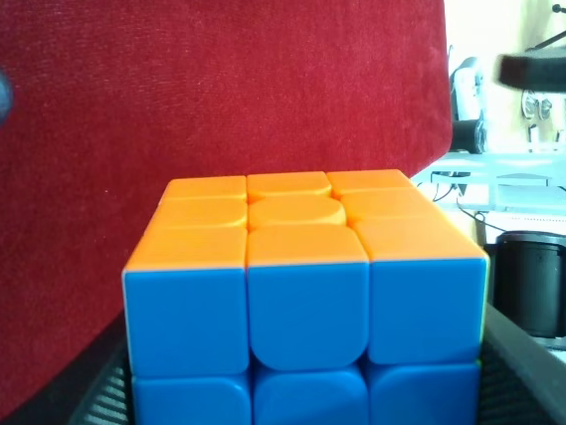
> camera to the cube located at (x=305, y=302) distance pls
Its depth is about 8.5 cm.
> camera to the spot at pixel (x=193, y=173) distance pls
Its depth is about 44.8 cm.
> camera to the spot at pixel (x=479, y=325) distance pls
Its depth is about 8.9 cm.
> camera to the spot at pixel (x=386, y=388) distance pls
Its depth is about 9.0 cm.
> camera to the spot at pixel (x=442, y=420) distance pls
Its depth is about 7.6 cm.
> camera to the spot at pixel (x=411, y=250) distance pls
Its depth is about 8.9 cm.
